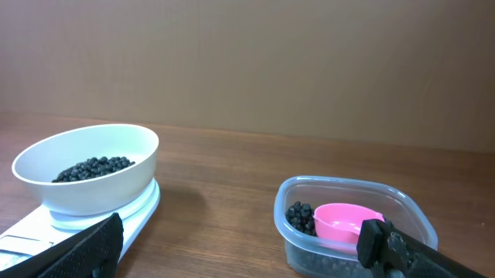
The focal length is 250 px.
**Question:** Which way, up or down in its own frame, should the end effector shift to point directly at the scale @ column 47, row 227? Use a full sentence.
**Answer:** In the tool frame, the vertical direction toward the scale @ column 47, row 227 is down.

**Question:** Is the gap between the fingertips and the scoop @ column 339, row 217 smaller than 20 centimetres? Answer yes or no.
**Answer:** No.

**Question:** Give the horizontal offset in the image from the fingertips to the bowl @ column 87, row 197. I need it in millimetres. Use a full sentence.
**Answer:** Lining my fingers up with the bowl @ column 87, row 197 takes a sideways move of 175 millimetres to the left.

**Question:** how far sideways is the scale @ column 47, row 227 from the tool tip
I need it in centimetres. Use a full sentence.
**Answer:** The side-to-side move that centers the gripper on the scale @ column 47, row 227 is 24 centimetres to the left.

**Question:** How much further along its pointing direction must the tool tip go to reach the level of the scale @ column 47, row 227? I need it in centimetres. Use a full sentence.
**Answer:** In the pointing direction, the distance still to close between the jaws and the scale @ column 47, row 227 is 16 centimetres.

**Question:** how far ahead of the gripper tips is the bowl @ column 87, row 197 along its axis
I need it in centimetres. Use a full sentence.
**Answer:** The fingertips would come level with the bowl @ column 87, row 197 after a forward move of 15 centimetres.

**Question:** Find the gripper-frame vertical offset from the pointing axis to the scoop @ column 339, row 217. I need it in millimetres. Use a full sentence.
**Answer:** The TCP, moving up or down in the gripper's frame to center on the scoop @ column 339, row 217, needs to go 144 millimetres down.

